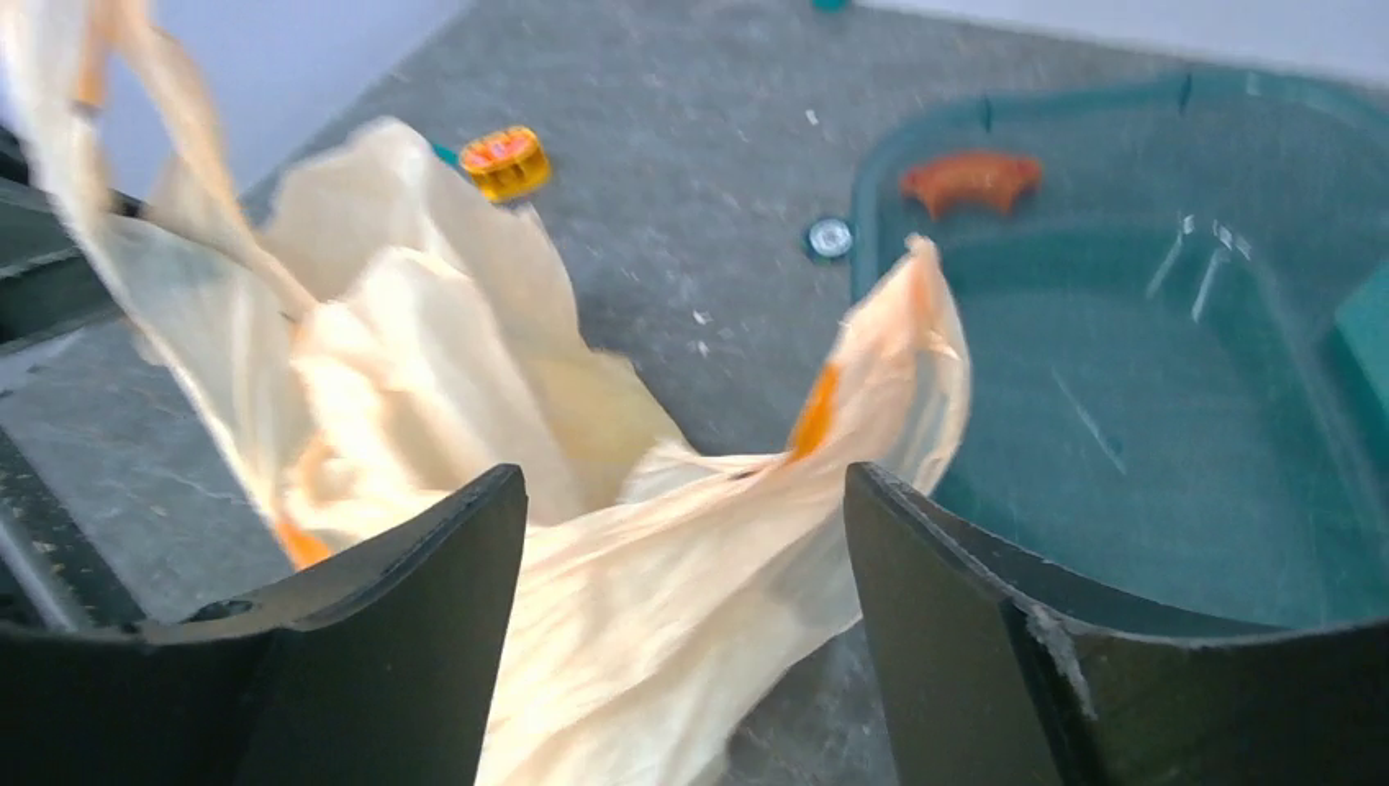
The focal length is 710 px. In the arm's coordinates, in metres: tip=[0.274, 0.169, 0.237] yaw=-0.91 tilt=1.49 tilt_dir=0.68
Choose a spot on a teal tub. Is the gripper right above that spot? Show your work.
Teal tub: pixel (1147, 377)
Going straight down, the gripper lands at: (793, 699)
Gap right in the picture ~ 0.200 m
Gap up in the picture ~ 0.150 m
Picture right, in the arm's axes = (cos(yaw), sin(yaw)) = (cos(-0.91), sin(-0.91)) = (0.614, -0.790)
Picture up, in the arm's axes = (-sin(yaw), cos(yaw)) = (0.790, 0.614)
Move = gap right * picture right + gap up * picture up = 0.200 * (0.614, -0.790) + 0.150 * (0.790, 0.614) = (0.241, -0.066) m
Target = tip + move = (0.274, 0.169) + (0.241, -0.066) = (0.515, 0.103) m
Distance to move = sqrt(0.241**2 + (-0.066)**2) = 0.250 m
Lined up (within 0.02 m)? 0.250 >= 0.02, so no
